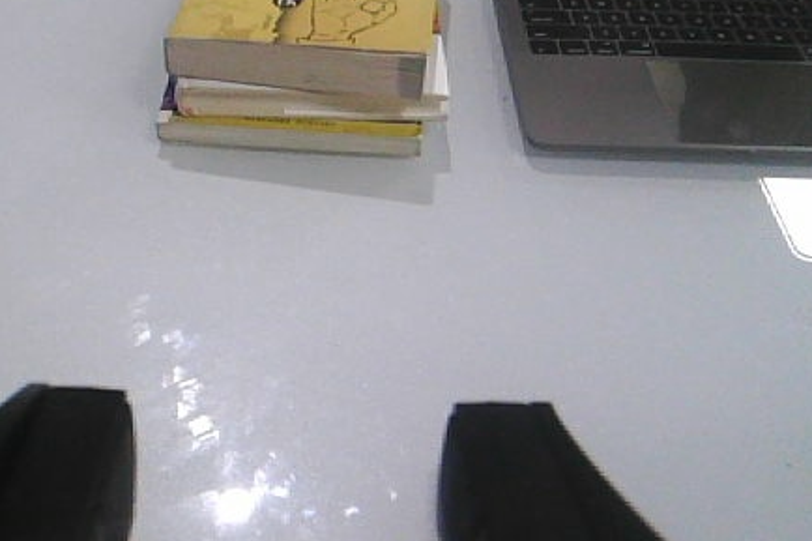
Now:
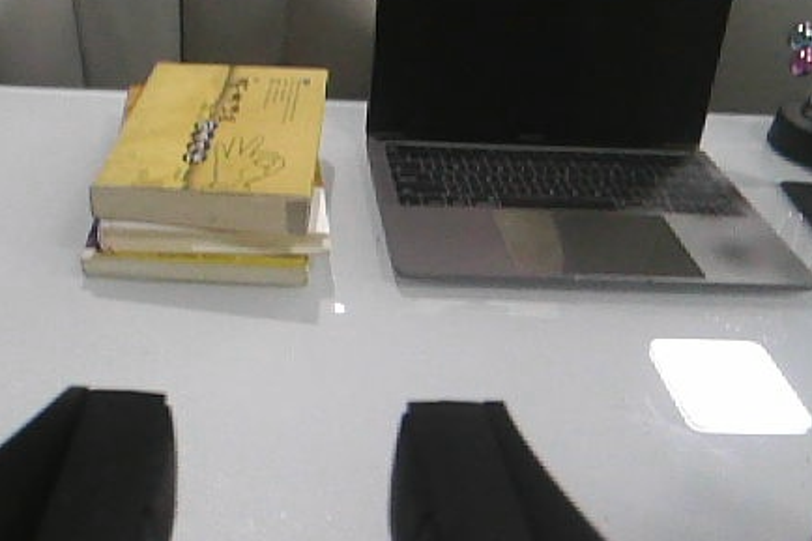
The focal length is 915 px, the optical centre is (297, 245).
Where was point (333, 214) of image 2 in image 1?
[452, 66]
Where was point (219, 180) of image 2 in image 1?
[318, 30]
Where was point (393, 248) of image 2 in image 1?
[524, 109]
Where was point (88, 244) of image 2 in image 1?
[164, 105]
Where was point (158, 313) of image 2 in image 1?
[245, 190]
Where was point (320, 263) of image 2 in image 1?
[436, 130]
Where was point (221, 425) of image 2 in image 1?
[320, 332]
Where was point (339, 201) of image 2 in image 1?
[458, 48]
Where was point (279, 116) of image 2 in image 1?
out of view
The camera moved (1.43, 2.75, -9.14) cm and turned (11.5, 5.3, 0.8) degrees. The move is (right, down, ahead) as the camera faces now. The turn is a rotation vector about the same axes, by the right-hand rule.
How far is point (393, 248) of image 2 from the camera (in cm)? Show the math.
In image 1: (524, 109)
Lens distortion: small
Corrected for the turn = (524, 109) rotated by (-11.5, -5.3, -0.8) degrees = (433, 292)
Shift in y = 292 − 248 = 44 px
Pixels from centre = 292 − 245 = 47 px
Depth = (focal length × move down − pixels from centre × move ahead) / shift = (915 × 2.75 − 47 × (-9.14)) / 44 = (2516.25 − (-429.58)) / 44 = 2945.83 / 44 = 67.0 cm
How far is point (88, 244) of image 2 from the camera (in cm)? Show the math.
In image 1: (164, 105)
Lens distortion: small
Corrected for the turn = (164, 105) rotated by (-11.5, -5.3, -0.8) degrees = (77, 292)
Shift in y = 292 − 244 = 48 px
Pixels from centre = 292 − 245 = 47 px
Depth = (focal length × move down − pixels from centre × move ahead) / shift = (915 × 2.75 − 47 × (-9.14)) / 48 = (2516.25 − (-429.58)) / 48 = 2945.83 / 48 = 61.4 cm
